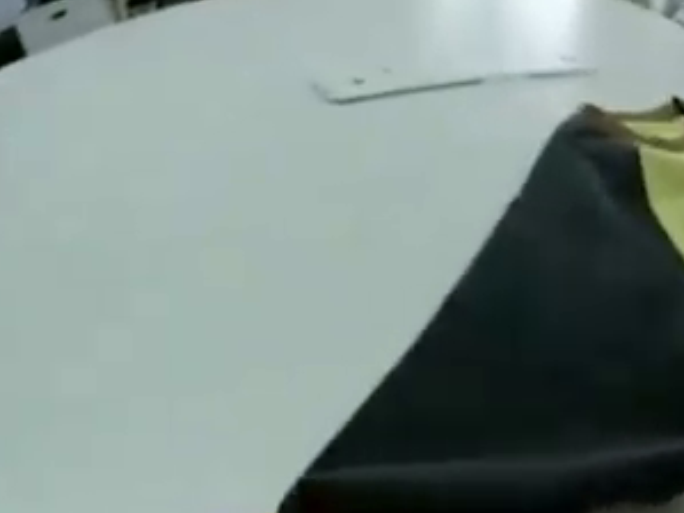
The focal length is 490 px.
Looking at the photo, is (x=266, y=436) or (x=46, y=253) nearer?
(x=266, y=436)

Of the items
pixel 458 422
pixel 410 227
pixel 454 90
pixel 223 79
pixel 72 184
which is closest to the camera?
pixel 458 422

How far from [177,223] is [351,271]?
104 millimetres

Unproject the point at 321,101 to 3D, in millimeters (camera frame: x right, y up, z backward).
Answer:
(-13, 117, -355)

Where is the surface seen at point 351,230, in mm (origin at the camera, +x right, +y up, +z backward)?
(5, 13, -236)

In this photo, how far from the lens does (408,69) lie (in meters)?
0.394

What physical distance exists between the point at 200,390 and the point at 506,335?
11.6 cm

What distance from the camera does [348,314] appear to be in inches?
7.65

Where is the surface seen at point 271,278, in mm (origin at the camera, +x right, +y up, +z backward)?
(-31, -9, -214)

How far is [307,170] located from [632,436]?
216 mm

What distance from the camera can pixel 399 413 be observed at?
15.0 centimetres

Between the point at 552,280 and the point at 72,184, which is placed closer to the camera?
the point at 552,280

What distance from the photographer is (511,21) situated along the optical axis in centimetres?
53.4

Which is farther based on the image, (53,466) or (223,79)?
(223,79)

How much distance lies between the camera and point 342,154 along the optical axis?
0.291 m

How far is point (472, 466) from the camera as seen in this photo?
13.0cm

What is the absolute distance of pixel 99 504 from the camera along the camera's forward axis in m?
0.135

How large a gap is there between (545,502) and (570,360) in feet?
0.189

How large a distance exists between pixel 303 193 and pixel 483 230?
3.83 inches

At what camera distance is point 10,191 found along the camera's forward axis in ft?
1.037

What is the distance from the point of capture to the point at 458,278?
20.6 centimetres

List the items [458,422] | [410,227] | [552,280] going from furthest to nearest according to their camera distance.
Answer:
[410,227] > [552,280] > [458,422]

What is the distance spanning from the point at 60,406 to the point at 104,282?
0.240 feet
